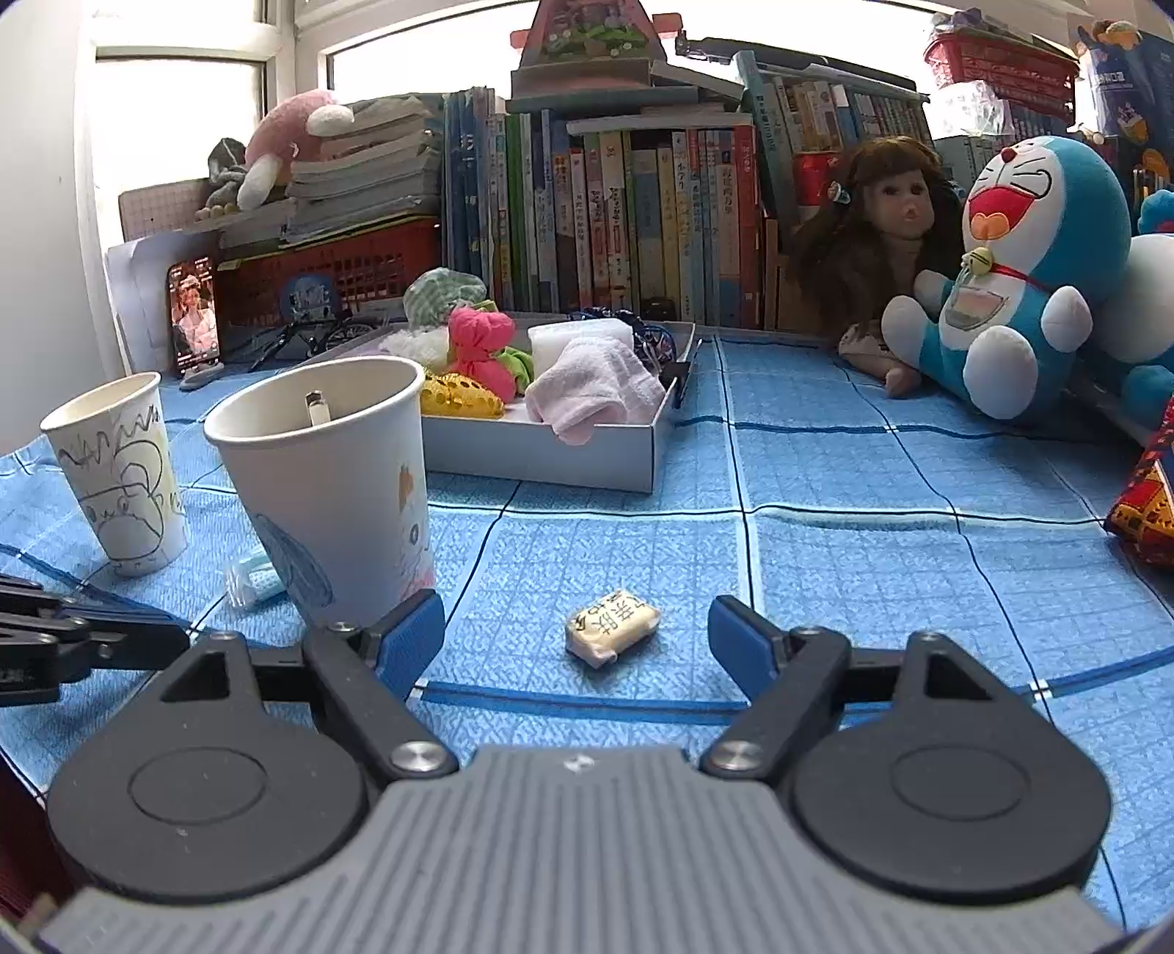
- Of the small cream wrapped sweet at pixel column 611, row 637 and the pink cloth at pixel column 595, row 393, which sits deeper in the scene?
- The pink cloth.
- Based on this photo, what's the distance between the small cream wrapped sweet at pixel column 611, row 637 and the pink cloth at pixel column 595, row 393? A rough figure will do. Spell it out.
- One hundred thirty-five millimetres.
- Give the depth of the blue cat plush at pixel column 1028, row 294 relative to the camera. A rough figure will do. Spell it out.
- Two hundred sixty-three millimetres.
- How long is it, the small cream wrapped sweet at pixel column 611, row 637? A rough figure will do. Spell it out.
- Thirty millimetres.
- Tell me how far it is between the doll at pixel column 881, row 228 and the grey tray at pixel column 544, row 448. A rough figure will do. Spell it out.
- Three hundred eighty-one millimetres.
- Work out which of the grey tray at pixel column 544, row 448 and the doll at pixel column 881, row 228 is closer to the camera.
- The grey tray.
